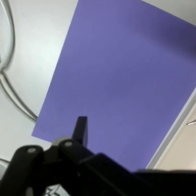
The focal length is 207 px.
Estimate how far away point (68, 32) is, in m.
0.389
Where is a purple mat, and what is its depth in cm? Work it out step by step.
Pixel: (121, 69)
Endpoints: (59, 58), (185, 102)
Span in pixels = √((185 - 59)² + (102 - 58)²) = 133 px
Physical span ≈ 26.3 cm
Depth = focal length × physical span / span in pixels = 207 × 26.3 / 133 = 40.9 cm
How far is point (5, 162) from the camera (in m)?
0.511
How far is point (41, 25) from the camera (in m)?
0.391
